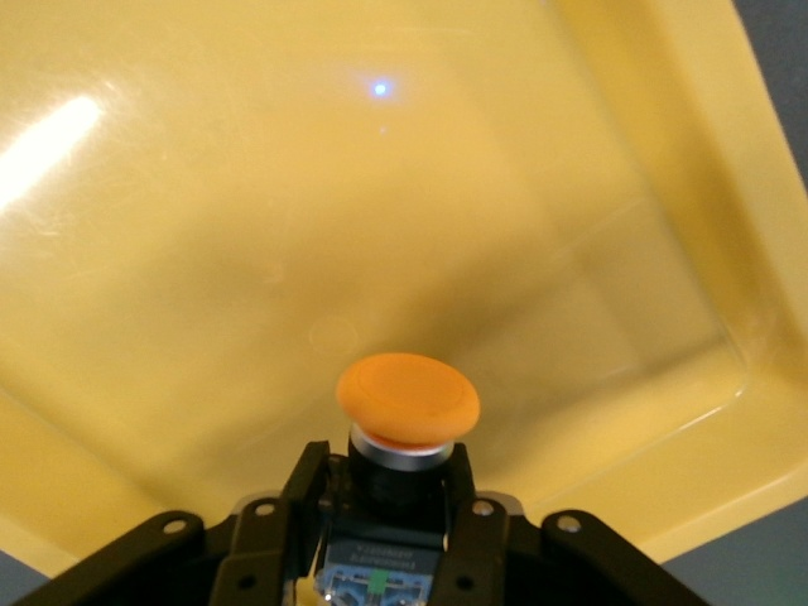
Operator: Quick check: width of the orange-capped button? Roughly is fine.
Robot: 4 centimetres
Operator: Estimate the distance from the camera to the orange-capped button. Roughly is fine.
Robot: 12 centimetres
